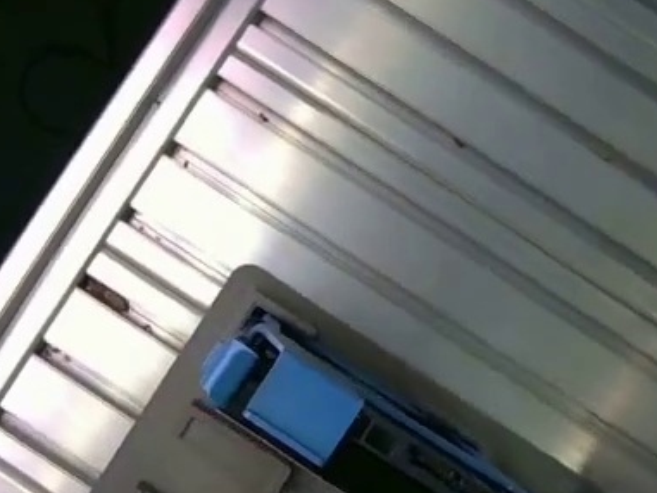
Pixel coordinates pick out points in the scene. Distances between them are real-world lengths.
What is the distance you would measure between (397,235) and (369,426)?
0.17m

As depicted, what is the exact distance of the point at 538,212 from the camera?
355 mm

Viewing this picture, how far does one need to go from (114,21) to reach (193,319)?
99.0 centimetres

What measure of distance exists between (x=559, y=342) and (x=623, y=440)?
0.06 m

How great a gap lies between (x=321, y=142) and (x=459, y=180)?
7.3 centimetres

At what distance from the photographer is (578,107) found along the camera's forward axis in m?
0.36

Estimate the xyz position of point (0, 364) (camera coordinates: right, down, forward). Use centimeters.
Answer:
(-16.4, 5.9, 33.2)

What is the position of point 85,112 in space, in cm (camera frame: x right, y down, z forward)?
(-42.0, -23.1, 116.5)

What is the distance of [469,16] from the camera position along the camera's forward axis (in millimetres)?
359

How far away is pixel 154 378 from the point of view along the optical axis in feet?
1.11

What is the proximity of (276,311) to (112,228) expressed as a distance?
96mm

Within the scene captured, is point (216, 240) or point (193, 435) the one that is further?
point (216, 240)

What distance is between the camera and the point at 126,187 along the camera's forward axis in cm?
34.3

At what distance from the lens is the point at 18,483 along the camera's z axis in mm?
330

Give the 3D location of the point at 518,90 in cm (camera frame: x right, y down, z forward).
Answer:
(9.7, -8.0, 35.9)

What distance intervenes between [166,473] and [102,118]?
180mm

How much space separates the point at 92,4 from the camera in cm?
117.7

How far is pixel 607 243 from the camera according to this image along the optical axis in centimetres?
35.6

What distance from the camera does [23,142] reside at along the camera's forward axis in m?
1.15

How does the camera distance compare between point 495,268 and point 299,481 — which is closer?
point 299,481
